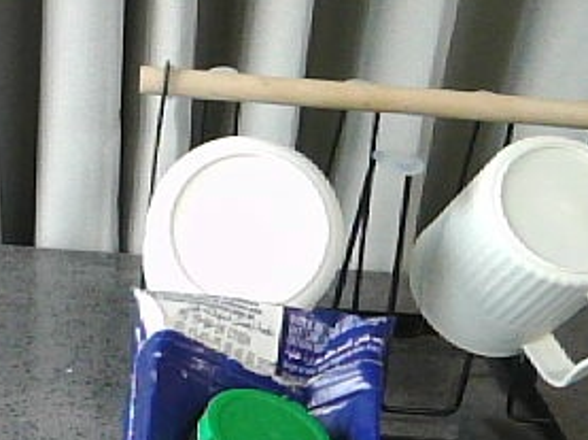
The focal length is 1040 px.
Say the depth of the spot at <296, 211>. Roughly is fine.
17 in
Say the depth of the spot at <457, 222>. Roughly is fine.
19 in
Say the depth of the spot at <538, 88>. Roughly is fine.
27 in
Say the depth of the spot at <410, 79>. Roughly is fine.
26 in
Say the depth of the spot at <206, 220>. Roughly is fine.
17 in
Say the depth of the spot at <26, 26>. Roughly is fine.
26 in
